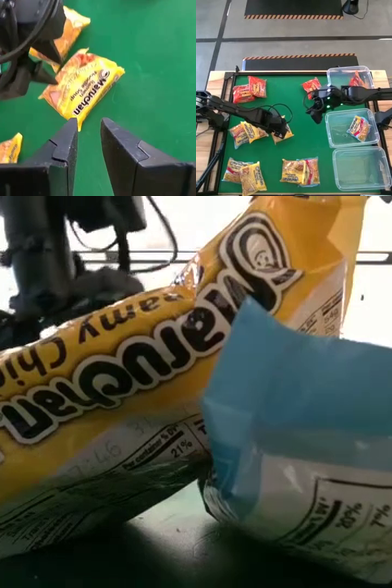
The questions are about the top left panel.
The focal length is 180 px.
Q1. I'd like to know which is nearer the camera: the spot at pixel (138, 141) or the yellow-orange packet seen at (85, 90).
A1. the spot at pixel (138, 141)

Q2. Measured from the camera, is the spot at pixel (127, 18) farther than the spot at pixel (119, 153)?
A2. yes

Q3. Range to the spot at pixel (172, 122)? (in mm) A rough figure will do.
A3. around 289 mm

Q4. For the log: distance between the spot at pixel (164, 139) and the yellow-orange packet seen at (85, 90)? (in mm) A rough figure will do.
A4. around 151 mm

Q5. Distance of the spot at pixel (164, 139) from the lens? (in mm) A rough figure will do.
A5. around 284 mm

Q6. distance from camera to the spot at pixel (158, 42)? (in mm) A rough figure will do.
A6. around 344 mm

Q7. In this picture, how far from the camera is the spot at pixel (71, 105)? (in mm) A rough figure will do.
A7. around 318 mm

